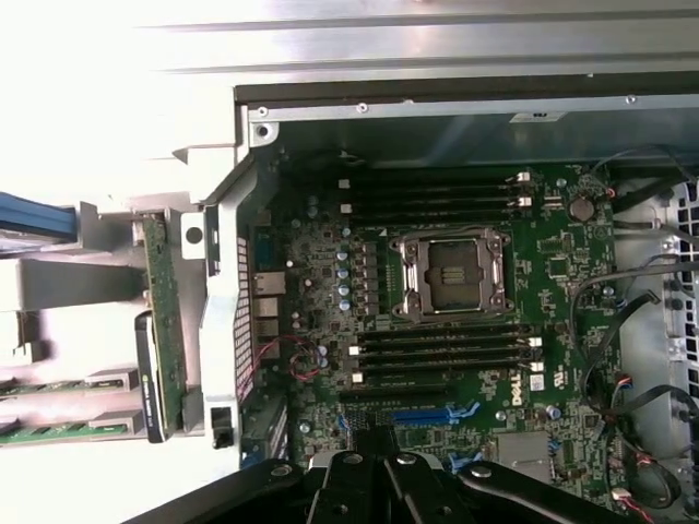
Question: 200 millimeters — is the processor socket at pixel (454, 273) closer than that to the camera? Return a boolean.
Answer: false

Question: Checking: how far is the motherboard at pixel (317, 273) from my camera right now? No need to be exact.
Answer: 360 millimeters

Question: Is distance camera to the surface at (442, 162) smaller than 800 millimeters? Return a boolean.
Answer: true

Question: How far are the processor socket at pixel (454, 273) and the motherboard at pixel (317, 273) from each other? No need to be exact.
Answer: 115 millimeters

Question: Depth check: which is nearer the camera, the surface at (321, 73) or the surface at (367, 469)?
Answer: the surface at (367, 469)

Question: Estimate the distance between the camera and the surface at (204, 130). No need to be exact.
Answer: 212 millimeters

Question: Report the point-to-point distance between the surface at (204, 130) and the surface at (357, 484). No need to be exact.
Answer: 181 millimeters

